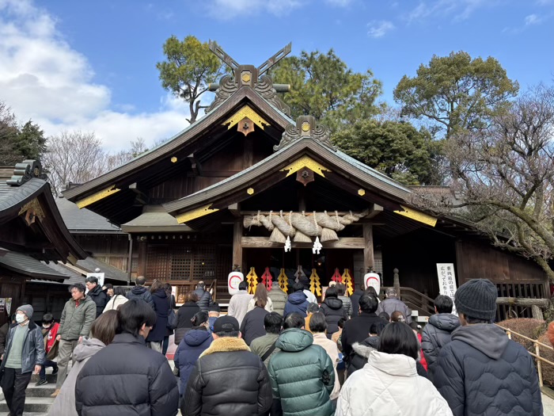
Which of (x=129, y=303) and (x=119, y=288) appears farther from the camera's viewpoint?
(x=119, y=288)

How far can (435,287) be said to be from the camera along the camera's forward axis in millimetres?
13859

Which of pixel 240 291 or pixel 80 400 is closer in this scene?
pixel 80 400

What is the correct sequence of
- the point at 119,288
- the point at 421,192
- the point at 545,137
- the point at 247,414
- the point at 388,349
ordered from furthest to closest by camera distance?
the point at 421,192, the point at 545,137, the point at 119,288, the point at 247,414, the point at 388,349

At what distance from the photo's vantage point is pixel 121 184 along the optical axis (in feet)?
38.9

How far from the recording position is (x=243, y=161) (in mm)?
13688

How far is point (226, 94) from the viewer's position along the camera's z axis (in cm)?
1290

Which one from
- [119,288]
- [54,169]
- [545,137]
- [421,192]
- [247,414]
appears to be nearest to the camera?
[247,414]

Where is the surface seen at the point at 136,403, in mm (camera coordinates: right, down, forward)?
(-863, 1202, 2422)

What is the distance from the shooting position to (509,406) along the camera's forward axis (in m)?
2.16

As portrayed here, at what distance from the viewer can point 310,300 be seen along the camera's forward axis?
24.5 ft

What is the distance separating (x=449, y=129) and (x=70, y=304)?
27128mm

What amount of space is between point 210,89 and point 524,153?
505 inches

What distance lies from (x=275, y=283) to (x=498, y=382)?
18.0ft

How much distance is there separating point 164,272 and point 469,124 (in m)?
23.5

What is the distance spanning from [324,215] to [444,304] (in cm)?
606

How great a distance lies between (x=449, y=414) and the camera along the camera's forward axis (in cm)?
201

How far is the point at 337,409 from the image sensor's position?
2152 millimetres

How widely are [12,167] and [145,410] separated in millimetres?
9097

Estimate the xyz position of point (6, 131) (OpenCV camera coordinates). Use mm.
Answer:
(-17202, -4886, 25078)

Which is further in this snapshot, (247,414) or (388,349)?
(247,414)

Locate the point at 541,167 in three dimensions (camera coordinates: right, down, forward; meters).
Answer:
(5.84, -0.89, 8.70)

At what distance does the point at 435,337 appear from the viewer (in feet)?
12.5
